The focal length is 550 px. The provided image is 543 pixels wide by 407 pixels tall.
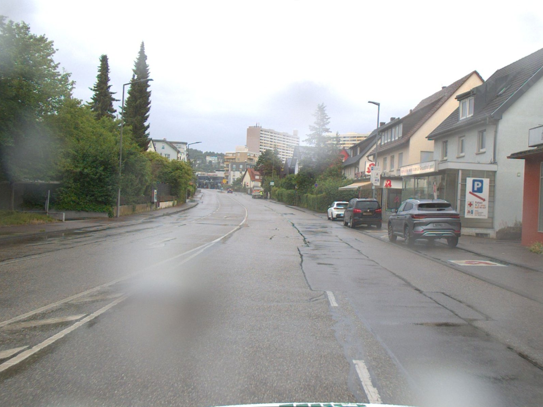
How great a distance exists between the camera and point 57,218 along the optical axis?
92.4 ft

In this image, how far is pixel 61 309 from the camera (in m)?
7.70

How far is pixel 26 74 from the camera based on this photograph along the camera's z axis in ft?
73.3

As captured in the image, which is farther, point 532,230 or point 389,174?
point 389,174

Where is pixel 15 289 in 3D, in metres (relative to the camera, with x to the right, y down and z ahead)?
(-4.22, 1.36, 9.25)

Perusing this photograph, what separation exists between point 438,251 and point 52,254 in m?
11.5

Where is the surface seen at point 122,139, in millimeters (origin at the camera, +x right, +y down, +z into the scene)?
(-9771, -3973, 36319)

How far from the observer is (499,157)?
28141 millimetres

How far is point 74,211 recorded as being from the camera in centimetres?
3521

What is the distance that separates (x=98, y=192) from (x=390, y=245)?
70.6ft

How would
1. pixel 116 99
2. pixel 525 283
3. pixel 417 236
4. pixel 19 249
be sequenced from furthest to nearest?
1. pixel 116 99
2. pixel 417 236
3. pixel 19 249
4. pixel 525 283

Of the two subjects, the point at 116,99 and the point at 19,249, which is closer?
the point at 19,249

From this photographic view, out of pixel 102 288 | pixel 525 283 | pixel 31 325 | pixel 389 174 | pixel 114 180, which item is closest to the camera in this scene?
pixel 31 325

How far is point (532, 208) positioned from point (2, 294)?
58.8 ft

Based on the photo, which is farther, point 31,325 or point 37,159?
point 37,159

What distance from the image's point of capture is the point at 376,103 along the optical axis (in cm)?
3696

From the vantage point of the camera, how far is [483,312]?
309 inches

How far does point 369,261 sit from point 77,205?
83.1ft

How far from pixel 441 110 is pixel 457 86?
92.0 inches

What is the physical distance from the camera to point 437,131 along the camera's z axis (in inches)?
1421

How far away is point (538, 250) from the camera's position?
56.5ft

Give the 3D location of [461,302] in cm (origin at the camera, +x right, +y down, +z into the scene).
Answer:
(302, 150, 860)

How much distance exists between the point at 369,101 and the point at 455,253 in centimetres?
2195
